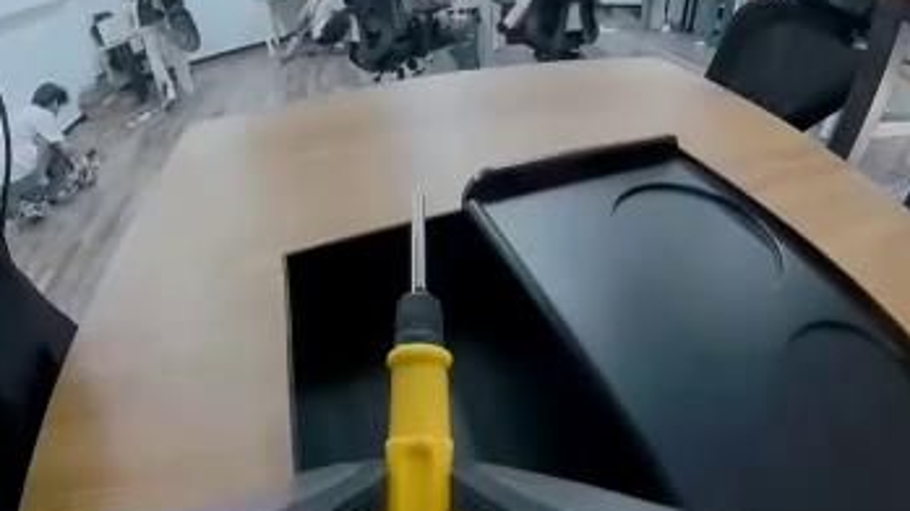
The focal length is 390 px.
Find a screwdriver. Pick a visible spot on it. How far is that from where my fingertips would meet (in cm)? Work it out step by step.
Where the fingertips would meet: at (393, 449), depth ≈ 10.7 cm
Screwdriver: at (418, 465), depth ≈ 10.8 cm
Ahead = object depth - fingertip depth = 10.8 - 10.7 = 0.1 cm
Right of the fingertips ≈ 0.7 cm
Down from the fingertips ≈ 0.6 cm
Straight-line distance = √(ahead² + right² + down²) = √(0.1² + 0.7² + 0.6²) = 0.9 cm
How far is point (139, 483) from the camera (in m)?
0.161
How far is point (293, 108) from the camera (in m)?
0.518
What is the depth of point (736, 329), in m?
0.124
